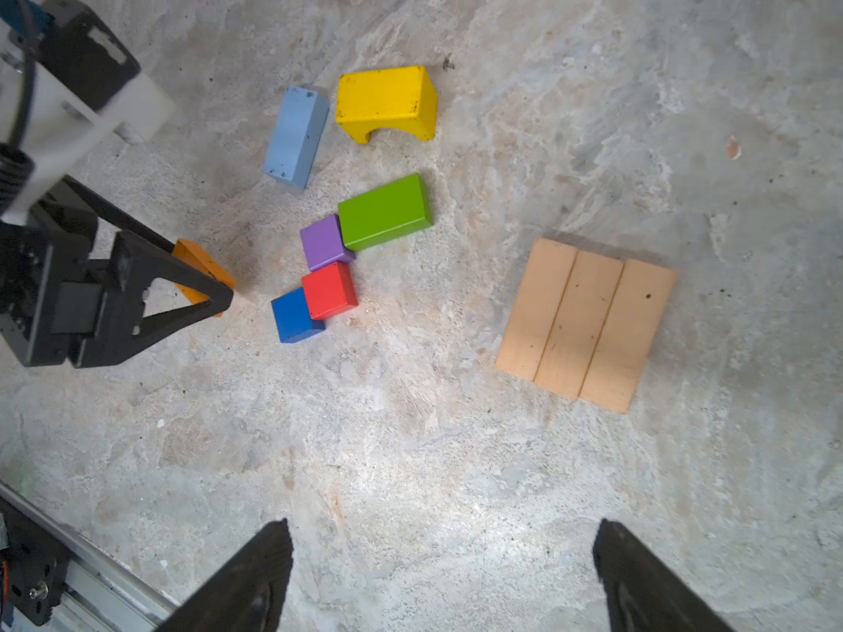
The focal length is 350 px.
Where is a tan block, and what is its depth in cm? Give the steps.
Pixel: (551, 257)
Edges: (514, 301), (554, 315)
Size in pixels = sqrt((554 - 514)**2 + (315 - 301)**2) = 42 px
Real size ~ 2.4 cm
Distance = focal length * real size / size in pixels = 350 * 2.4 / 42 = 20.0 cm
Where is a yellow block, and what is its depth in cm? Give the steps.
Pixel: (383, 97)
Edges: (336, 107), (436, 102)
Size in pixels = sqrt((436 - 336)**2 + (107 - 102)**2) = 100 px
Real size ~ 6.4 cm
Distance = focal length * real size / size in pixels = 350 * 6.4 / 100 = 22.4 cm
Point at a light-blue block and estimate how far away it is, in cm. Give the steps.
Pixel: (306, 106)
Edges: (274, 129), (318, 142)
Size in pixels = sqrt((318 - 274)**2 + (142 - 129)**2) = 46 px
Real size ~ 3.2 cm
Distance = focal length * real size / size in pixels = 350 * 3.2 / 46 = 24.3 cm
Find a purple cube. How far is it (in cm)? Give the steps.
Pixel: (320, 238)
Edges: (315, 223), (332, 262)
Size in pixels = sqrt((332 - 315)**2 + (262 - 223)**2) = 43 px
Real size ~ 2.9 cm
Distance = focal length * real size / size in pixels = 350 * 2.9 / 43 = 23.6 cm
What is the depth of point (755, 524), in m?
0.183
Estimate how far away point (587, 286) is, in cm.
19.5
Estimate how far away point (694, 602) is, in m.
0.065
